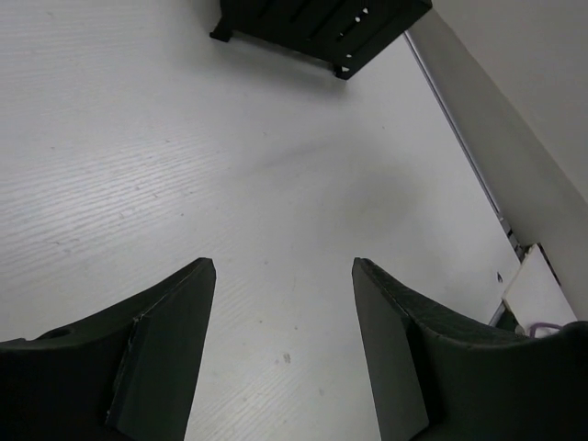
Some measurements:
Operator: Tell me the distance from the viewpoint to point x=356, y=398.
Robot: around 33.2 centimeters
Operator: When you look at this picture and think about how far things are from the camera, which would you say is nearer, point x=134, y=222 or point x=237, y=55?
Robot: point x=134, y=222
Operator: Work out how far point x=82, y=404 is from the camera's viewpoint.
Robot: around 6.1 centimeters
Operator: How far does point x=204, y=226 sit from point x=356, y=398?
Robot: around 21.0 centimeters
Operator: camera to point x=360, y=389 distance pls
Robot: around 33.8 centimeters
Operator: I need the actual distance from point x=237, y=55 to point x=554, y=252, not the on-screen one.
Robot: around 63.9 centimeters
Operator: Can you tell how far point x=554, y=252 is from the camera?
Robot: around 64.6 centimeters
Operator: Quick one: depth of point x=204, y=226?
Robot: around 29.3 centimeters
